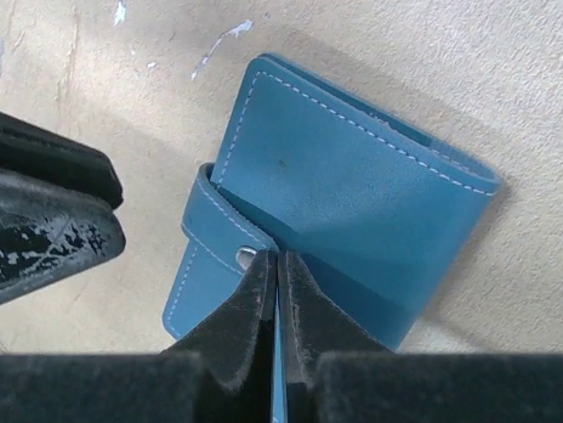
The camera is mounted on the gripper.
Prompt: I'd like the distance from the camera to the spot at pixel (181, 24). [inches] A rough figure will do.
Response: 7 inches

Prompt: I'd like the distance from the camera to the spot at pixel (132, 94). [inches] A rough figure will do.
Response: 8 inches

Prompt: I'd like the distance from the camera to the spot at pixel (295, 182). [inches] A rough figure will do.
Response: 6 inches

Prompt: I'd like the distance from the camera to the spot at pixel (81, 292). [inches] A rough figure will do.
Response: 10 inches

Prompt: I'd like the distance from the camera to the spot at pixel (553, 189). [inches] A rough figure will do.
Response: 5 inches

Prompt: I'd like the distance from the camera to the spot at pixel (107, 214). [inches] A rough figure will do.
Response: 4 inches

